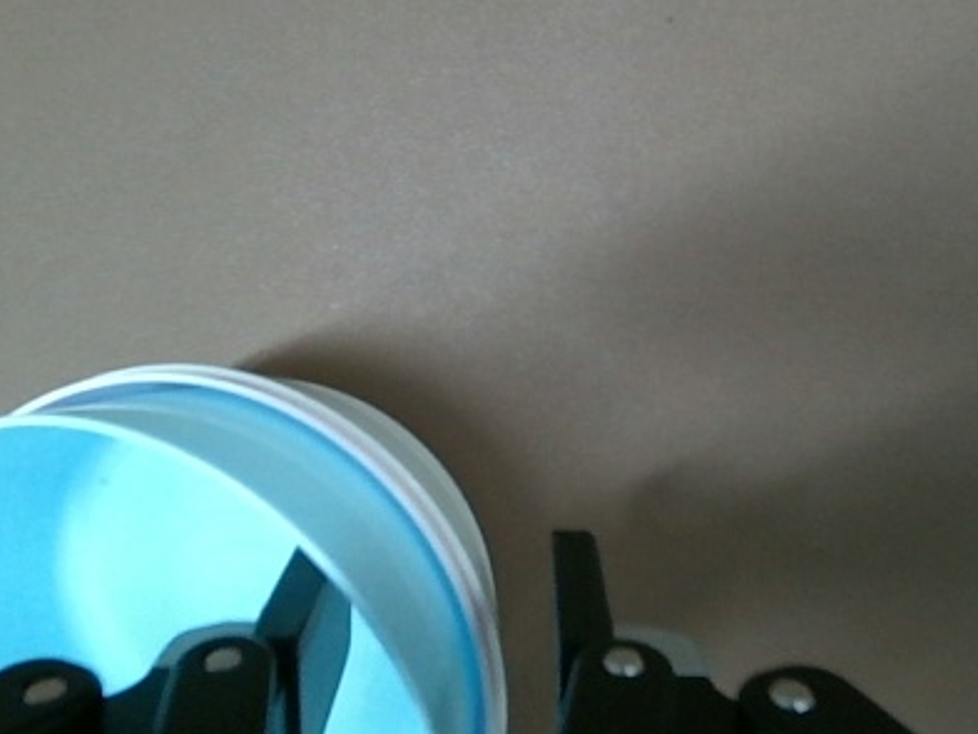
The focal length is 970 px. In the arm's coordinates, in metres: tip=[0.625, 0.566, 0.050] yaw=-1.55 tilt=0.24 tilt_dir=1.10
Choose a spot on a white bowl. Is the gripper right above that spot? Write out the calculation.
White bowl: at (367, 446)
Going straight down, the gripper lands at: (453, 585)
Offset right in the picture ≈ -0.019 m
Offset up in the picture ≈ 0.020 m
Picture right, in the arm's axes = (cos(yaw), sin(yaw)) = (cos(-1.55), sin(-1.55)) = (0.021, -1.000)
Picture up, in the arm's axes = (-sin(yaw), cos(yaw)) = (1.000, 0.021)
Move = offset right × picture right + offset up × picture up = -0.019 × (0.021, -1.000) + 0.020 × (1.000, 0.021) = (0.020, 0.019) m
New position = tip + move = (0.625, 0.566) + (0.020, 0.019) = (0.645, 0.585) m
Distance to move = √(0.020² + 0.019²) = 0.028 m
Lined up (within 0.02 m)? 0.028 ≥ 0.02, so no
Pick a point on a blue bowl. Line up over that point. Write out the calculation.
Blue bowl: at (63, 580)
Going straight down, the gripper lands at: (453, 585)
Offset right in the picture ≈ -0.089 m
Offset up in the picture ≈ -0.012 m
Picture right, in the arm's axes = (cos(yaw), sin(yaw)) = (cos(-1.55), sin(-1.55)) = (0.021, -1.000)
Picture up, in the arm's axes = (-sin(yaw), cos(yaw)) = (1.000, 0.021)
Move = offset right × picture right + offset up × picture up = -0.089 × (0.021, -1.000) + (-0.012) × (1.000, 0.021) = (-0.014, 0.089) m
New position = tip + move = (0.625, 0.566) + (-0.014, 0.089) = (0.611, 0.655) m
Distance to move = √((-0.014)² + 0.089²) = 0.090 m
Lined up before moving (within 0.02 m)? 0.090 ≥ 0.02, so no
